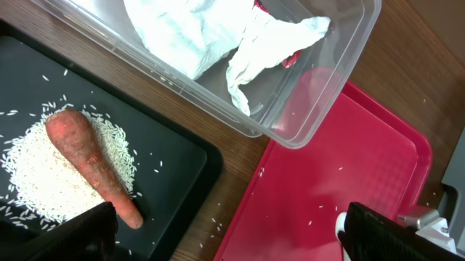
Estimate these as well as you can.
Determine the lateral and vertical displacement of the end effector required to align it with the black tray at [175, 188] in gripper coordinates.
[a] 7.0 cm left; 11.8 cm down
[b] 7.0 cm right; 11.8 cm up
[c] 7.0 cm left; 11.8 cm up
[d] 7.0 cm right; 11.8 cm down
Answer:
a
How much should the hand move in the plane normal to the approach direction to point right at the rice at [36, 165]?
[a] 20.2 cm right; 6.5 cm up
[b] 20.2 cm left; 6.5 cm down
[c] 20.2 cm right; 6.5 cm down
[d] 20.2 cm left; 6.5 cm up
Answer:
b
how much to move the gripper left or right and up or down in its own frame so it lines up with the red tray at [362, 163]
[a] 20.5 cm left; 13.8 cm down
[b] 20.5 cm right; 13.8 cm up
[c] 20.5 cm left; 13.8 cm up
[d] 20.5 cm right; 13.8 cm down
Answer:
d
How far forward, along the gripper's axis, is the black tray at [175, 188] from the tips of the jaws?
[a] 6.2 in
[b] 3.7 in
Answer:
a
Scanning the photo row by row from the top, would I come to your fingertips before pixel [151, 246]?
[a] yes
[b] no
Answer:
a
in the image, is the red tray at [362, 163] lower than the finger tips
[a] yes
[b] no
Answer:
b
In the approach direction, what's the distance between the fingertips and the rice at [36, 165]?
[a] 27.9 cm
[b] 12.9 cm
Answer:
b
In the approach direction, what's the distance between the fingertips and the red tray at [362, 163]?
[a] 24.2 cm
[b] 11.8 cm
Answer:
a
